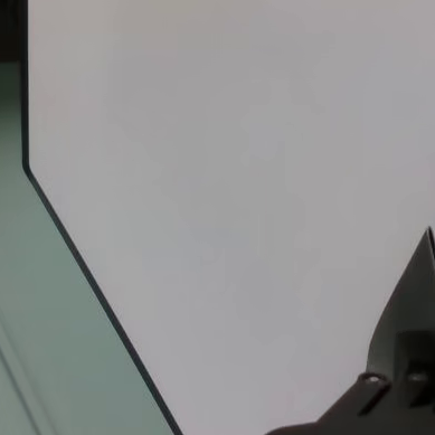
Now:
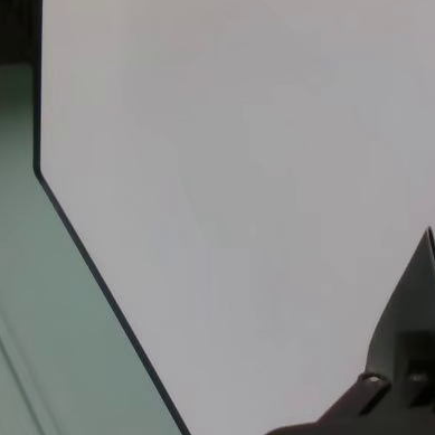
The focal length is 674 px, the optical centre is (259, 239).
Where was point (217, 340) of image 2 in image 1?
[206, 336]
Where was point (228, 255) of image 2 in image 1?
[215, 250]
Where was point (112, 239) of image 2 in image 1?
[101, 237]
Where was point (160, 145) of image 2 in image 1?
[146, 141]
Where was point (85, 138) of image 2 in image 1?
[72, 134]
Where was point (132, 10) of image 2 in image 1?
[115, 4]
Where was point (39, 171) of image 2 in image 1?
[28, 169]
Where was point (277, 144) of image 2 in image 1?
[261, 137]
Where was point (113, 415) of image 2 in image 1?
[109, 414]
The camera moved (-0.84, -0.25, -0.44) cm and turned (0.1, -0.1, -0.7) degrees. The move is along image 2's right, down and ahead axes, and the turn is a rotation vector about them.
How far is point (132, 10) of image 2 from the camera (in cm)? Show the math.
Match in image 1: (115, 4)
Lens distortion: small
Without the rotation = (115, 4) rotated by (-0.1, 0.1, 0.7) degrees = (119, 4)
Shift in x = 119 - 132 = -13 px
Pixels from centre = 119 - 259 = -140 px
Depth = (focal length * move right - pixels from centre * move ahead) / shift = (674 * (-0.84) - (-140) * (-0.44)) / (-13) = (-566.16 - 61.6) / (-13) = -627.76 / (-13) = 48.3 cm
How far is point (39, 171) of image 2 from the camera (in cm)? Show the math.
Match in image 1: (28, 169)
Lens distortion: small
Without the rotation = (28, 169) rotated by (-0.1, 0.1, 0.7) degrees = (30, 167)
Shift in x = 30 - 39 = -9 px, too small to triangulate
Estimated depth ≈ 75.0 cm
